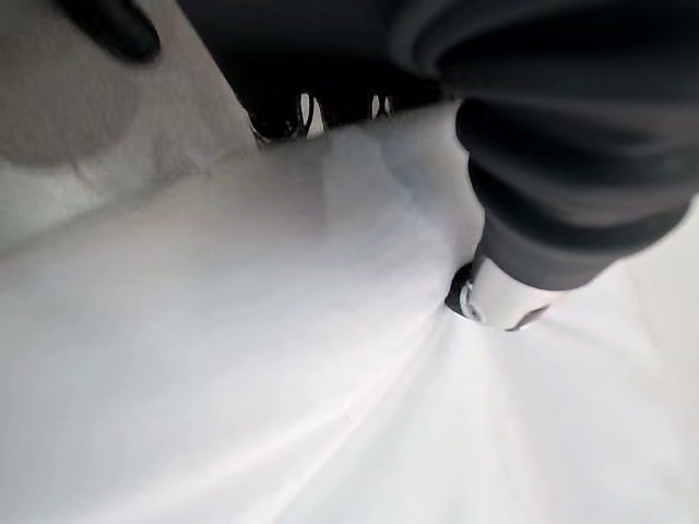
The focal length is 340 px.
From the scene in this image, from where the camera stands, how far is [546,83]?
0.289 ft

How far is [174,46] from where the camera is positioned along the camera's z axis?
64.8 cm

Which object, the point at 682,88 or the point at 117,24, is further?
the point at 117,24

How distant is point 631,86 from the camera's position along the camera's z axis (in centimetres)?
7.7

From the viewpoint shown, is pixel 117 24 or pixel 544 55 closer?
pixel 544 55

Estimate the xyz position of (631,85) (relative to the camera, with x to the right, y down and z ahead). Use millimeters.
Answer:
(62, -44, 77)

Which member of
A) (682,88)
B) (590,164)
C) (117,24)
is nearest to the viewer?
(682,88)

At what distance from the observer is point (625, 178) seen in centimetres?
10.1

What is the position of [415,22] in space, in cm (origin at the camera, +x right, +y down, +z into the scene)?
(1.8, -8.1, 10.7)

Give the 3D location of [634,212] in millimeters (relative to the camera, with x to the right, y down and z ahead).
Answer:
(93, -23, 115)

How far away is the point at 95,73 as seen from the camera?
59.8 cm

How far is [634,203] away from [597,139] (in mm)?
28

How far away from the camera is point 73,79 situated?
1.921ft

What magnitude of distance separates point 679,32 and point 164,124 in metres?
0.752

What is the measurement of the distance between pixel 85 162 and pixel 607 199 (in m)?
0.754

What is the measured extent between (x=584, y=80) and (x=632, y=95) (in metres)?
0.011

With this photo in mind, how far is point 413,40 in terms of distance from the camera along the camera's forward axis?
113 millimetres

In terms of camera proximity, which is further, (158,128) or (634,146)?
(158,128)

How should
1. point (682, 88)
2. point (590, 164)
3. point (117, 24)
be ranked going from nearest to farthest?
point (682, 88) < point (590, 164) < point (117, 24)

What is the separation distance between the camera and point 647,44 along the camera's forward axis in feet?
0.234

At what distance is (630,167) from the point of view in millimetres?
99
